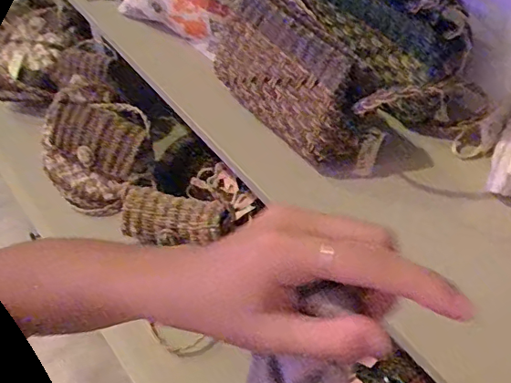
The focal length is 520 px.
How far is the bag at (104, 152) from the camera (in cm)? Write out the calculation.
Opposite edges: (97, 89), (97, 216)
Real span ≈ 18.7 cm
Apparent span = 216 − 89 = 127 px
Depth = focal length × real span ÷ apparent span = 520 × 18.7 ÷ 127 = 76.6 cm
